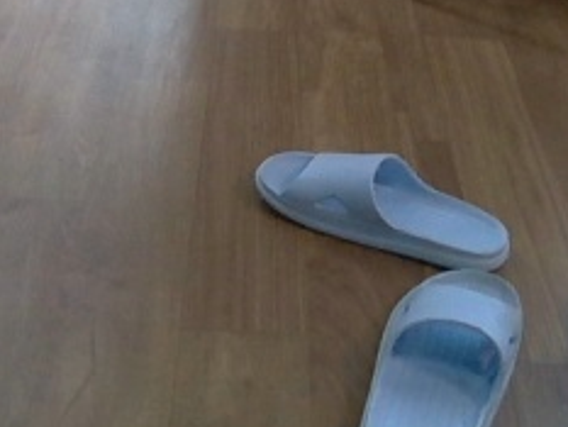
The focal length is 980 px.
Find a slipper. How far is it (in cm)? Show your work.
Location: (371, 201)
Endpoints: (261, 164), (508, 239)
Size in pixels = √((508 − 261)² + (239 − 164)²) = 258 px
Physical size ≈ 23.0 cm
Distance = focal length × physical size / size in pixels = 980 × 23.0 / 258 = 87.4 cm
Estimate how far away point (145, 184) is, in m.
0.95
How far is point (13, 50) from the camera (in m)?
1.18
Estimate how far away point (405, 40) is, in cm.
118.8
